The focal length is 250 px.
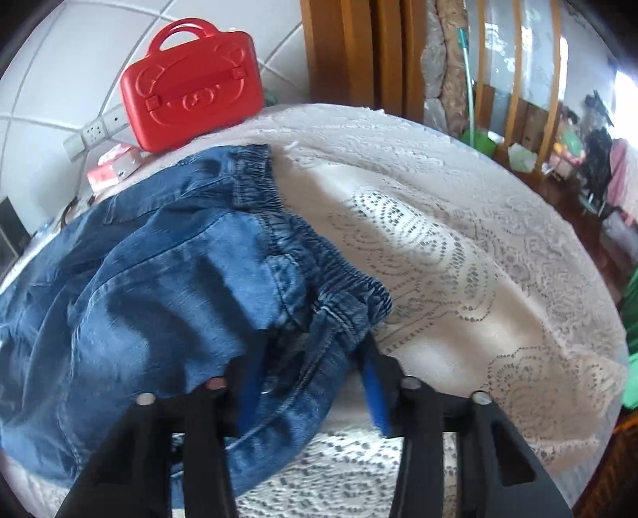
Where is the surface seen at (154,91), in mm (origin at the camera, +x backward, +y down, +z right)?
(-295, -340, -305)

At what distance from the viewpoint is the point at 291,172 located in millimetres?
246

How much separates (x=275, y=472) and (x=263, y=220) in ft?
0.46

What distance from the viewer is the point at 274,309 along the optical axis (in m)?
0.12

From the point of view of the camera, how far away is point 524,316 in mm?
108

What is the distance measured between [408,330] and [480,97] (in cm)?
139.3

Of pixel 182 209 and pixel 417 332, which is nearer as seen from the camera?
pixel 417 332

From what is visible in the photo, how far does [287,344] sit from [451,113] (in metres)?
1.25

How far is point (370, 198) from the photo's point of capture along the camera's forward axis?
191mm

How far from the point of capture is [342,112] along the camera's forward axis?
0.43 metres

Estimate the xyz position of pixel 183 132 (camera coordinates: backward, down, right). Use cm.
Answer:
(-39.1, -28.3, -26.8)

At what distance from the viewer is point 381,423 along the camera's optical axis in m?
0.07

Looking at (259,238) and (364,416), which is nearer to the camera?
(364,416)

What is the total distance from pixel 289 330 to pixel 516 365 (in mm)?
131

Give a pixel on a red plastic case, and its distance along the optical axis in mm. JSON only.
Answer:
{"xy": [191, 83], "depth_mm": 328}

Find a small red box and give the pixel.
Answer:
[112,168]

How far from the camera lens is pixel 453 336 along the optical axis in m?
0.12

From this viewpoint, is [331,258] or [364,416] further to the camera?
[331,258]

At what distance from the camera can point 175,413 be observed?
6.1 centimetres

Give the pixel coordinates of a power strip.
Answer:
(95,131)

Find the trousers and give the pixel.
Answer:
(140, 279)
